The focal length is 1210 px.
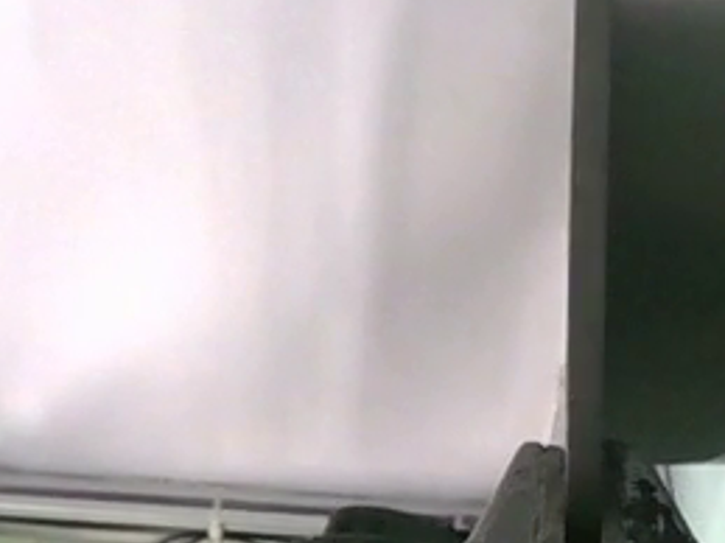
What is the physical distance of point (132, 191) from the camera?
0.719 metres

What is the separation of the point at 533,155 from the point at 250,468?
0.309 m

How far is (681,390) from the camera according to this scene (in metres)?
0.169

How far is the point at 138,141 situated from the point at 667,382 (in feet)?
1.843

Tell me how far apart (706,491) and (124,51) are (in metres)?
0.403

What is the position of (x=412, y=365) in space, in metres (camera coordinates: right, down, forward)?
(0.034, 0.060, 0.775)

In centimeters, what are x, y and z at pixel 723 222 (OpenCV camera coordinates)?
(5.0, -0.7, 16.1)

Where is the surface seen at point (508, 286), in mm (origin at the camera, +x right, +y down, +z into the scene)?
(90, 9, 733)

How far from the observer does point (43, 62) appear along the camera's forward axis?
676mm

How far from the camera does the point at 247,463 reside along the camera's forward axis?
839 mm

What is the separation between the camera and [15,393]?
0.818 m

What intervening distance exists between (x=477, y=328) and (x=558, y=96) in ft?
0.553

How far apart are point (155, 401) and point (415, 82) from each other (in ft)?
0.945

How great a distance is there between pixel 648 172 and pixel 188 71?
1.747ft

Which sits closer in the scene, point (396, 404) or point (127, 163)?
point (127, 163)

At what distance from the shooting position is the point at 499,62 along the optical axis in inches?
25.51

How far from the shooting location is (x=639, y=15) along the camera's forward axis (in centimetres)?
17.2

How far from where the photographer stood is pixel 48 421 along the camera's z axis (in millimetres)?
830

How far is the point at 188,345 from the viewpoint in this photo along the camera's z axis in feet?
2.562
